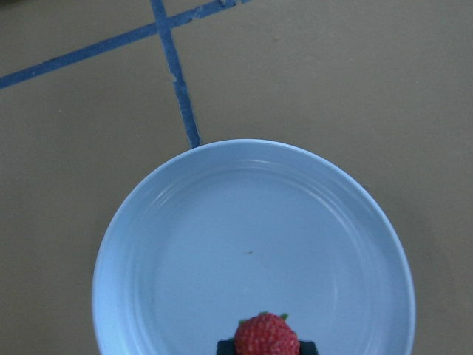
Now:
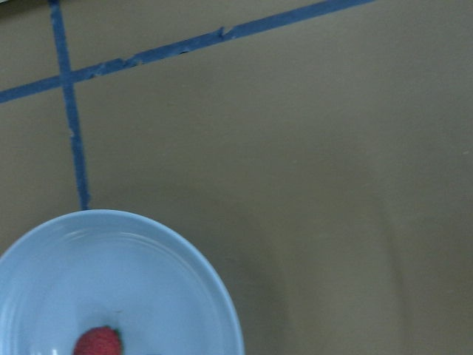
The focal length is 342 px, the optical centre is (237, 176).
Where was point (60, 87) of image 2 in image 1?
[158, 34]
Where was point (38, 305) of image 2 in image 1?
[158, 257]
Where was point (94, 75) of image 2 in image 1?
[192, 19]
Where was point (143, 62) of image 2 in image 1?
[242, 1]
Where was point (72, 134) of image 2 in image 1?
[175, 79]
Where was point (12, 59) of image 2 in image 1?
[102, 12]
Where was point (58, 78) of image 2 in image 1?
[153, 25]
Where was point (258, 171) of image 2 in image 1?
[379, 92]
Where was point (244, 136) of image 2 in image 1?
[360, 59]
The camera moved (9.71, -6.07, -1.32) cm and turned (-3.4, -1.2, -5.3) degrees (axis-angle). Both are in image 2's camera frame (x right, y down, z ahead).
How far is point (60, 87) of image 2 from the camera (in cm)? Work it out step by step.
Same point in image 1: (158, 34)
Lens distortion: small
Corrected for the turn = (158, 34) rotated by (3.4, 1.2, 5.3) degrees = (178, 4)
Shift in x = 178 − 60 = 118 px
Pixels from centre = 178 − 237 = -59 px
Depth = (focal length × move right − pixels from centre × move ahead) / shift = (342 × 9.71 − (-59) × (-1.32)) / 118 = (3320.82 − 77.88) / 118 = 3242.94 / 118 = 27.5 cm
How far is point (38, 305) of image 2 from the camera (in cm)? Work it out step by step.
Same point in image 1: (158, 257)
Lens distortion: small
Corrected for the turn = (158, 257) rotated by (3.4, 1.2, 5.3) degrees = (160, 228)
Shift in x = 160 − 38 = 122 px
Pixels from centre = 160 − 237 = -77 px
Depth = (focal length × move right − pixels from centre × move ahead) / shift = (342 × 9.71 − (-77) × (-1.32)) / 122 = (3320.82 − 101.64) / 122 = 3219.18 / 122 = 26.4 cm
